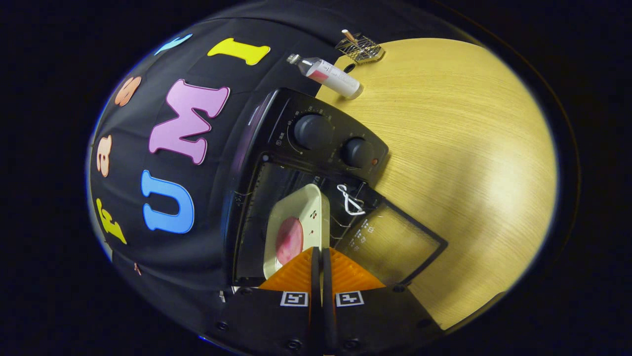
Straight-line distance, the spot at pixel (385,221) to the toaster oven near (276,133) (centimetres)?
It comes to 19.3 cm.
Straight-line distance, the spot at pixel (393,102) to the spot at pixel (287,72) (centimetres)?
It comes to 57.1 cm.
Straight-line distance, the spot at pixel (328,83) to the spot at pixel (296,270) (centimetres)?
It comes to 37.5 cm.
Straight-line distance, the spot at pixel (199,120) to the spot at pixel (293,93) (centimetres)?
It comes to 60.2 cm.
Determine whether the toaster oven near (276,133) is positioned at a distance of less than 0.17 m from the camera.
yep
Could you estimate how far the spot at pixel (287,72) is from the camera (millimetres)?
537 mm.
